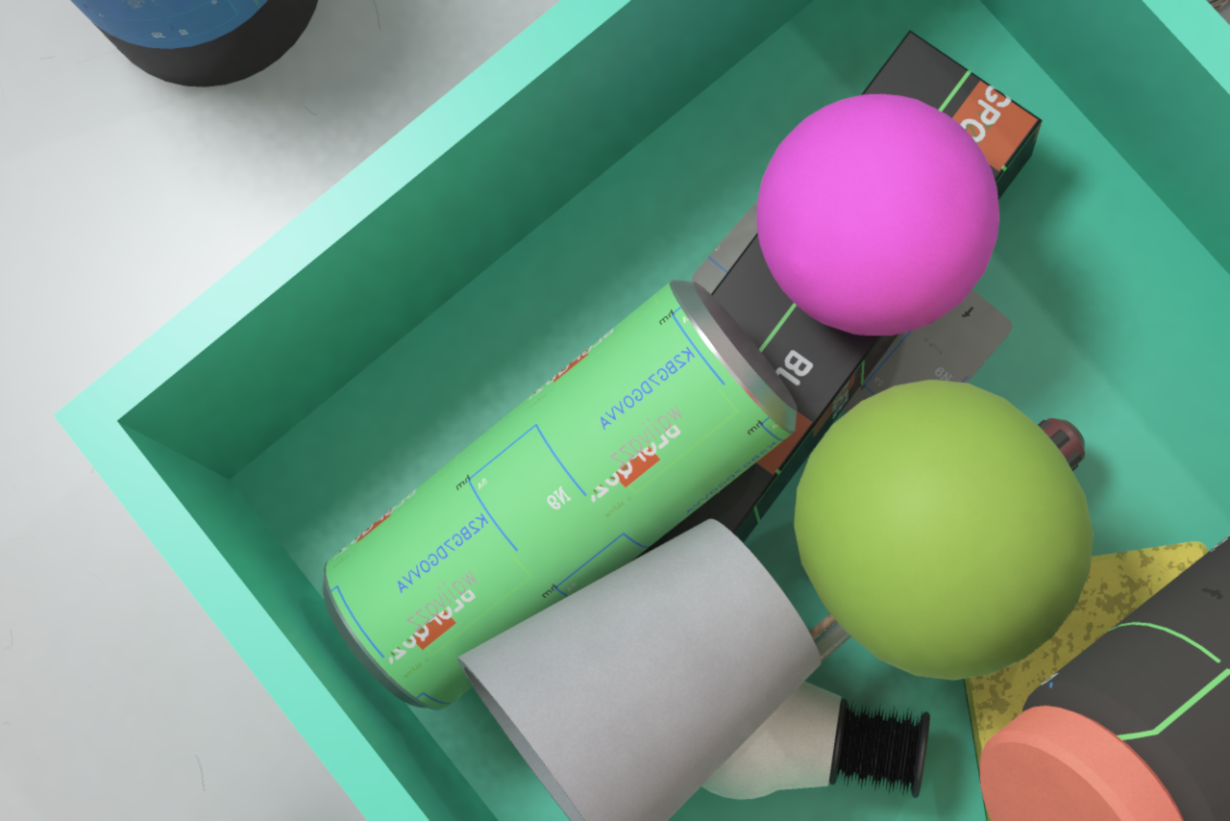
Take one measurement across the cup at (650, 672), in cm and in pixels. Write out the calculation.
True size: about 5.9 cm
Edge pixels: (591, 583), (715, 770)
Apparent size = sqrt((715 - 591)^2 + (770 - 583)^2) = 224 px
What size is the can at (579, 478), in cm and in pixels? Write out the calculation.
True size: about 13.8 cm
Edge pixels: (356, 657), (751, 341)
Apparent size = sqrt((751 - 356)^2 + (657 - 341)^2) = 506 px
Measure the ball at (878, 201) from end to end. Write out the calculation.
True size: about 6.5 cm
Edge pixels: (878, 94), (878, 335)
Apparent size = 335 - 94 = 241 px
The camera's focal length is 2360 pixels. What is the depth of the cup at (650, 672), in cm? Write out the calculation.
Depth = focal length * true size / apparent size = 2360 * 5.9 / 224 = 62.2 cm
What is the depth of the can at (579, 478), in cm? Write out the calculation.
Depth = focal length * true size / apparent size = 2360 * 13.8 / 506 = 64.4 cm
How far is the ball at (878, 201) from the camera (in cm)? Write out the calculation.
Depth = focal length * true size / apparent size = 2360 * 6.5 / 241 = 63.7 cm
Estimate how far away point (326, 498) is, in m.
0.731
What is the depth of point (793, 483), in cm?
71.8
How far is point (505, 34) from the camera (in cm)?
75.3
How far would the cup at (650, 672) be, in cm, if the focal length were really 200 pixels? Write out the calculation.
Depth = focal length * true size / apparent size = 200 * 5.9 / 224 = 5.3 cm
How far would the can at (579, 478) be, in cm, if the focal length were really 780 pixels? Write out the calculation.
Depth = focal length * true size / apparent size = 780 * 13.8 / 506 = 21.3 cm
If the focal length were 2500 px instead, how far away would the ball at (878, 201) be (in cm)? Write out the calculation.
Depth = focal length * true size / apparent size = 2500 * 6.5 / 241 = 67.4 cm
